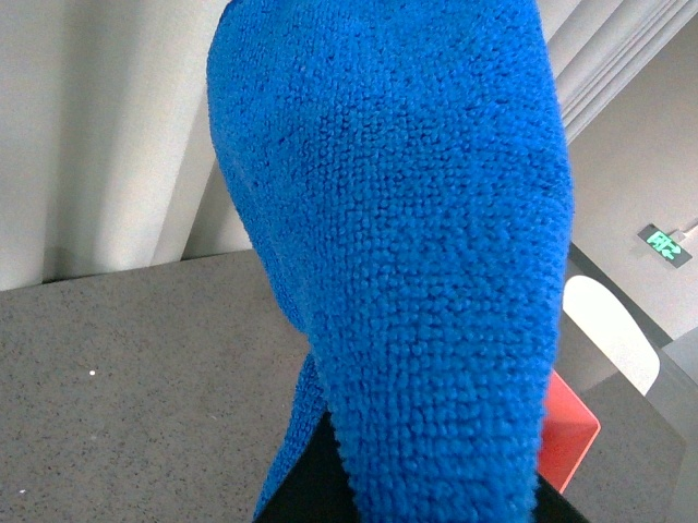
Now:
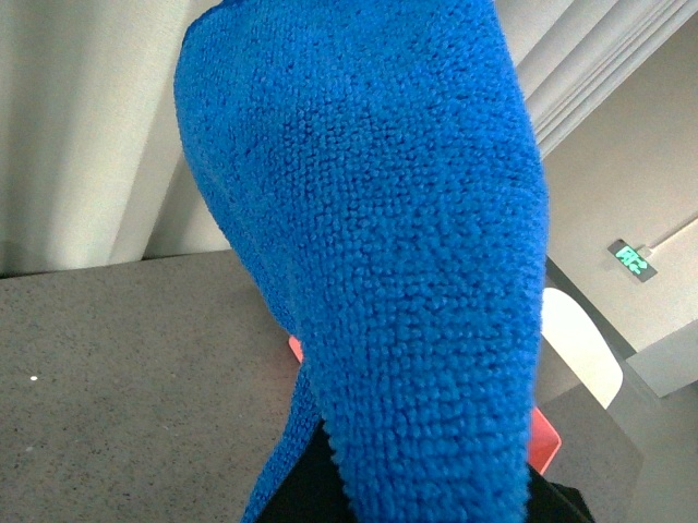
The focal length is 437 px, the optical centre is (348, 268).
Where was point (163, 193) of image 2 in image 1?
[200, 194]
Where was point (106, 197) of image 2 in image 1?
[149, 200]
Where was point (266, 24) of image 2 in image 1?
moved
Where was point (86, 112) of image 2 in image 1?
[131, 120]
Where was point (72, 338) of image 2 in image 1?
[123, 335]
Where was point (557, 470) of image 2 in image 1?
[596, 456]
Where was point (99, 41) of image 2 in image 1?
[143, 53]
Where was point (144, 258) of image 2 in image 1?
[184, 258]
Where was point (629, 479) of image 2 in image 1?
[672, 466]
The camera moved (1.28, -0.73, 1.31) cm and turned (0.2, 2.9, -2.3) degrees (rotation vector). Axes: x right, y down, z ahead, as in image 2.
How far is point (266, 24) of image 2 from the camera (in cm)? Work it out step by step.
Same point in image 1: it moved, so can't triangulate
Depth ≈ 9.8 cm
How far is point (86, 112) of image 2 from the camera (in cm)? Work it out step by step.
Same point in image 1: (131, 120)
Lens distortion: small
Without the rotation = (131, 120) rotated by (-0.2, -2.9, 2.3) degrees = (109, 109)
Disparity in x = 109 - 86 = 23 px
Pixels from centre = 109 - 348 = -239 px
Depth = (focal length × move right - pixels from centre × move ahead) / disparity = (437 × 1.28 - (-239) × 1.31) / 23 = (559.36 - (-313.09)) / 23 = 872.45 / 23 = 37.9 cm
